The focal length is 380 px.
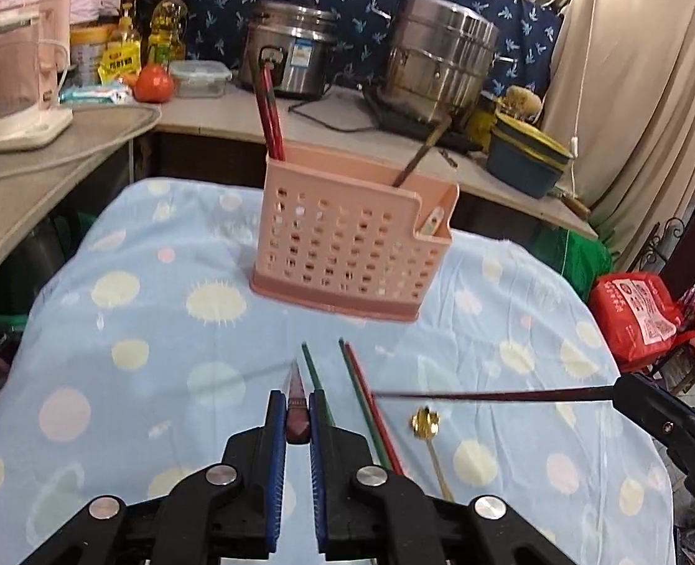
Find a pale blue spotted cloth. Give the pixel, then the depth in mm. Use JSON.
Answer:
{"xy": [147, 295], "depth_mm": 345}

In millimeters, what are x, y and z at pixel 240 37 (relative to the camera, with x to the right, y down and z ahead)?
(-323, -820, 1045)

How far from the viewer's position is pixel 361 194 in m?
0.320

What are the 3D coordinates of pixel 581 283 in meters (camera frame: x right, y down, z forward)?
(0.708, -0.006, 0.999)

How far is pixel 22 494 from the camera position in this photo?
0.530ft

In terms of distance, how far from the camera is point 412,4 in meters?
0.738

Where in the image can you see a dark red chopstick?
(298, 396)

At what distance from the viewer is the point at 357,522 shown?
6.5cm

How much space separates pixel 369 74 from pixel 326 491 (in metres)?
1.342

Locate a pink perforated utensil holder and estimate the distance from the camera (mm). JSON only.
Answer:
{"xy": [346, 233], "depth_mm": 345}

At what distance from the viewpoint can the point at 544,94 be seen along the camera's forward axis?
3.479ft

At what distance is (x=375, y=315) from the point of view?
40.7 centimetres

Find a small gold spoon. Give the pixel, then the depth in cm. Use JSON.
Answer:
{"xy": [427, 424], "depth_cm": 31.0}

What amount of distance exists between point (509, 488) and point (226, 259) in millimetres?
379

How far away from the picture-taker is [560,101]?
3.332 ft

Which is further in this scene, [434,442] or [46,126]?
[46,126]

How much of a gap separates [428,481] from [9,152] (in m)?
0.687

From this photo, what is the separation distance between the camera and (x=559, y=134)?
1.072m

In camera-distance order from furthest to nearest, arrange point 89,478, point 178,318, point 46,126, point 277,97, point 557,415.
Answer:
1. point 277,97
2. point 46,126
3. point 557,415
4. point 178,318
5. point 89,478

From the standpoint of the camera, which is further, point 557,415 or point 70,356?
point 557,415

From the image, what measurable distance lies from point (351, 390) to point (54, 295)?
0.314m
